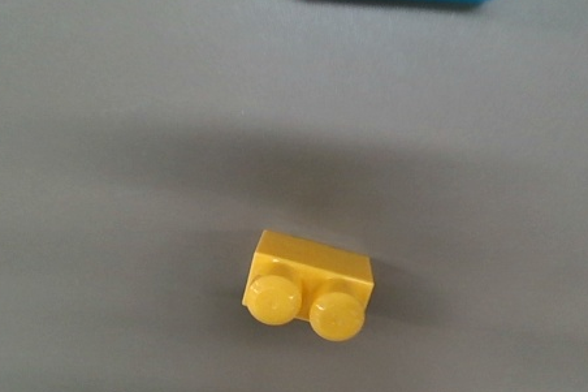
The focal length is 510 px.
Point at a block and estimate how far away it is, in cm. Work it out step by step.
Pixel: (318, 283)
Endpoints: (250, 273), (368, 302)
Size in the image = √((368 − 250)² + (302 − 273)²) = 122 px
Actual size ≈ 6.2 cm
Distance from the camera = focal length × actual size / size in the image = 510 × 6.2 / 122 = 25.9 cm
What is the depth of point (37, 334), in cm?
30.7
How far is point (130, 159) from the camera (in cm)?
27.3
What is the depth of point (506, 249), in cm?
28.5
